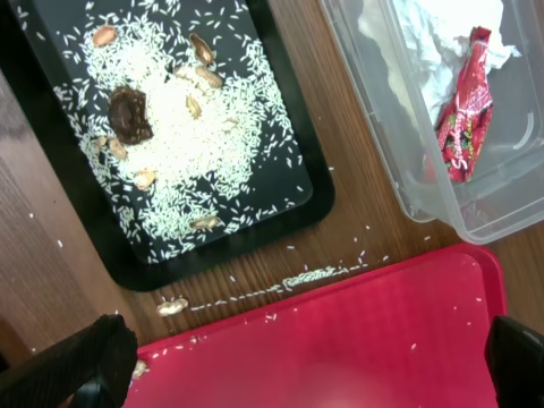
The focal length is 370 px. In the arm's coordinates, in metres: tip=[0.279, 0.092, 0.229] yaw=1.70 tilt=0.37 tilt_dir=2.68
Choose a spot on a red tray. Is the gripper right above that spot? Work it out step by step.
Red tray: pixel (370, 343)
Going straight down, the gripper lands at: (251, 202)
Gap right in the image ≈ 0.118 m
Gap up in the image ≈ -0.149 m
Image right, in the arm's axes = (cos(yaw), sin(yaw)) = (cos(1.70), sin(1.70)) = (-0.129, 0.992)
Image up, in the arm's axes = (-sin(yaw), cos(yaw)) = (-0.992, -0.129)
Move = gap right * image right + gap up * image up = 0.118 * (-0.129, 0.992) + (-0.149) * (-0.992, -0.129) = (0.133, 0.136) m
Target = tip + move = (0.279, 0.092) + (0.133, 0.136) = (0.412, 0.228) m
Distance to move = sqrt(0.133^2 + 0.136^2) = 0.190 m
Lined up (within 0.02 m)? 0.190 >= 0.02, so no
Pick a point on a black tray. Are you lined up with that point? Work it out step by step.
Black tray: pixel (141, 277)
Going straight down, the gripper lands at: (251, 202)
Gap right in the image ≈ -0.095 m
Gap up in the image ≈ -0.060 m
Image right, in the arm's axes = (cos(yaw), sin(yaw)) = (cos(1.70), sin(1.70)) = (-0.129, 0.992)
Image up, in the arm's axes = (-sin(yaw), cos(yaw)) = (-0.992, -0.129)
Move = gap right * image right + gap up * image up = -0.095 * (-0.129, 0.992) + (-0.060) * (-0.992, -0.129) = (0.072, -0.087) m
Target = tip + move = (0.279, 0.092) + (0.072, -0.087) = (0.351, 0.005) m
Distance to move = sqrt(0.072^2 + (-0.087)^2) = 0.113 m
Lined up (within 0.02 m)? 0.113 >= 0.02, so no
